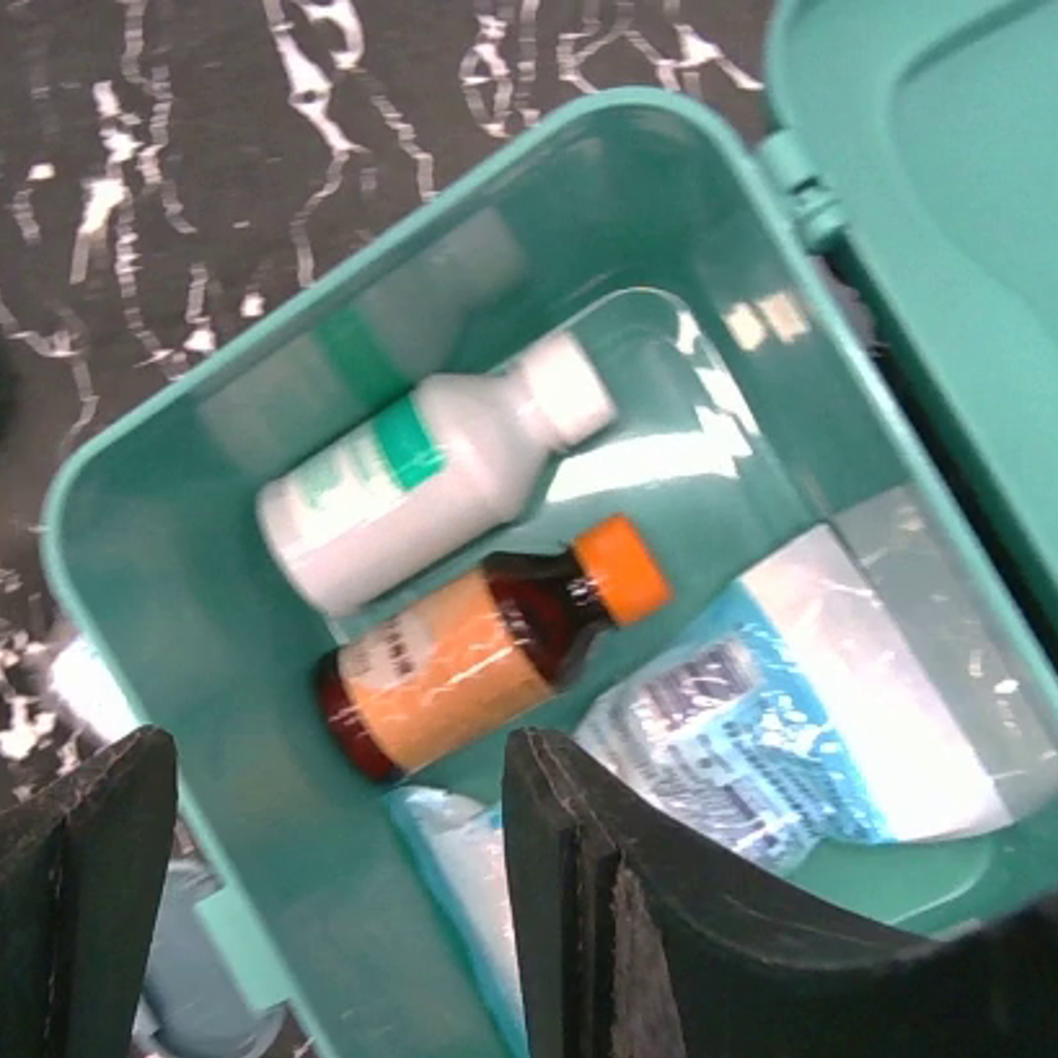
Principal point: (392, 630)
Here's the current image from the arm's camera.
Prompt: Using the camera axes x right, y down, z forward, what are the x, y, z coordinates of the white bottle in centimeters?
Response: [1.4, -4.4, 26.9]

